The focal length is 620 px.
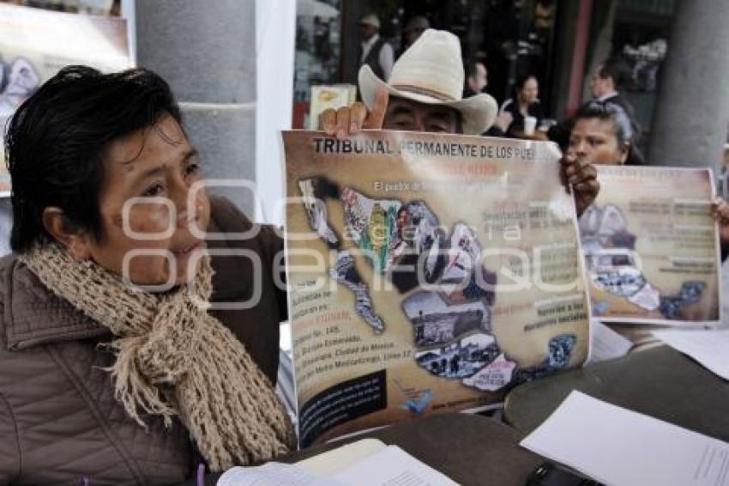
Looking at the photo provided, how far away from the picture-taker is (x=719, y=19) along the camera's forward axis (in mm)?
4410

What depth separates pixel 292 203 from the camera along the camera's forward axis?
1.29 metres

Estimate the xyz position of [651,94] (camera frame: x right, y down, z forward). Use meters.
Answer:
(4.31, -2.23, 9.34)

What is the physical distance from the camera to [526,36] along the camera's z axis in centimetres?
891

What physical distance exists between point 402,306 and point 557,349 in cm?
50

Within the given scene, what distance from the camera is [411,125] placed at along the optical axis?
206cm

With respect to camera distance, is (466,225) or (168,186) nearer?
(168,186)

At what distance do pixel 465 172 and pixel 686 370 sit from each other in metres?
0.80

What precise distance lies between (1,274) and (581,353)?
55.2 inches

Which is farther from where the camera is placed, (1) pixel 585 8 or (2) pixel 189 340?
(1) pixel 585 8

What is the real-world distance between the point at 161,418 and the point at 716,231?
72.1 inches

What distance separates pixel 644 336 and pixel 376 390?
3.48ft

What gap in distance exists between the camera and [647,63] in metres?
9.22

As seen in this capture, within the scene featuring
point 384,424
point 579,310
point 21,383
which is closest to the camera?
point 21,383

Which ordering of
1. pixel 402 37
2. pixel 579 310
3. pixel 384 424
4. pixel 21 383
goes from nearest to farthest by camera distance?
pixel 21 383 → pixel 384 424 → pixel 579 310 → pixel 402 37

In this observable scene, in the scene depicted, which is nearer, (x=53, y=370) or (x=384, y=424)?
(x=53, y=370)

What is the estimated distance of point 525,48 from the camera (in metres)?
8.95

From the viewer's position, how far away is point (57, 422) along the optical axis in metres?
1.14

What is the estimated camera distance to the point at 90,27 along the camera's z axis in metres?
2.19

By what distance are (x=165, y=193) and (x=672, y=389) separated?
1271 mm

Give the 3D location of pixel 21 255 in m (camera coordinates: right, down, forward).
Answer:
(-0.71, 0.03, 1.29)

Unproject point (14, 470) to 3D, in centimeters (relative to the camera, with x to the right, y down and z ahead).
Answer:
(-61, 40, 109)

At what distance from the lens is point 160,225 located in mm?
1224
